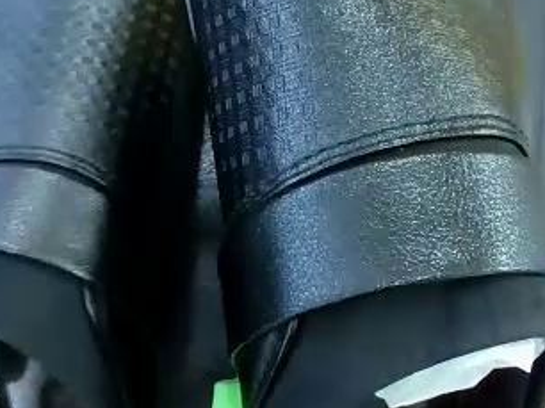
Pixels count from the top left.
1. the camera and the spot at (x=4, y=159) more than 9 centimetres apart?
yes
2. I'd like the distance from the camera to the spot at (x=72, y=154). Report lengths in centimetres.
14.8 centimetres
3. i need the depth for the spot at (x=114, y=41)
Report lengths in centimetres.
16.3 centimetres
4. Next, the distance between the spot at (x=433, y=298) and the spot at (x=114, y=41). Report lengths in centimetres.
10.6 centimetres
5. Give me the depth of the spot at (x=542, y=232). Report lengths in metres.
0.110 metres
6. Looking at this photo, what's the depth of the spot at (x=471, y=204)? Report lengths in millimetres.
106 millimetres
